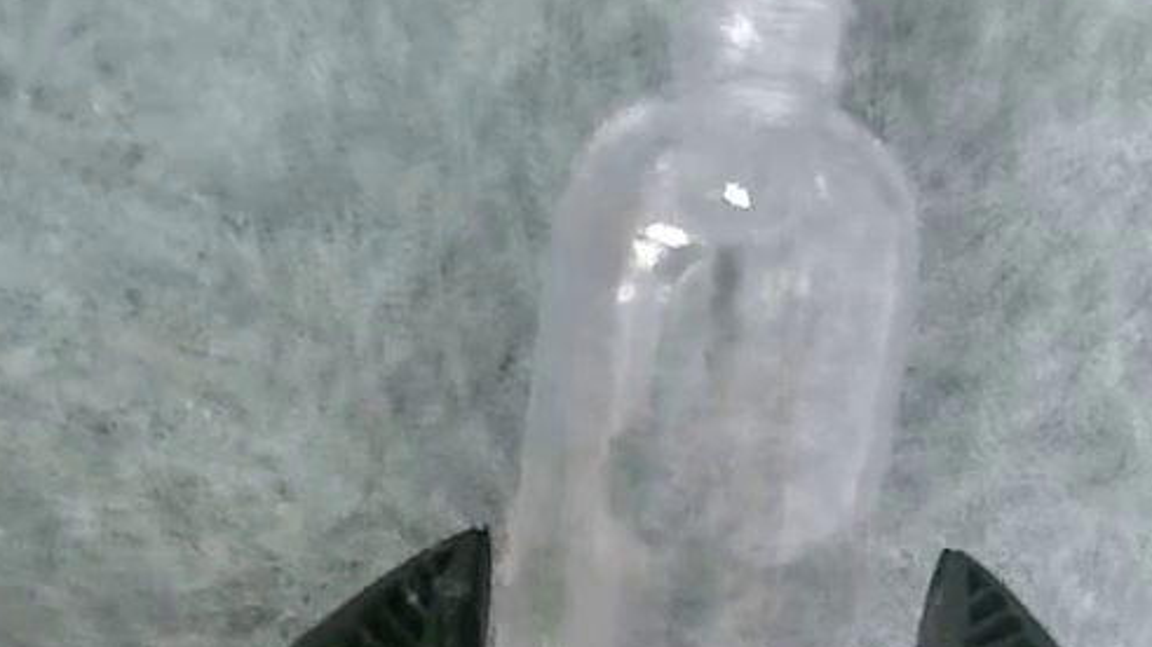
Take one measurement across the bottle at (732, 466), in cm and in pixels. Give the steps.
Real size ≈ 5.4 cm
Endpoints: (525, 435), (875, 488)
Size in the image = sqrt((875 - 525)^2 + (488 - 435)^2) = 354 px
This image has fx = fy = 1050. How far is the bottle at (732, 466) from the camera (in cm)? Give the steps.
Depth = focal length * real size / size in the image = 1050 * 5.4 / 354 = 16.0 cm
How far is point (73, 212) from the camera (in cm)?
12.9
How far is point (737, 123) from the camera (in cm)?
14.6
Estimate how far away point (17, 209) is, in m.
0.128
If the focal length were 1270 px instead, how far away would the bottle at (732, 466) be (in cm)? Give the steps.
Depth = focal length * real size / size in the image = 1270 * 5.4 / 354 = 19.4 cm
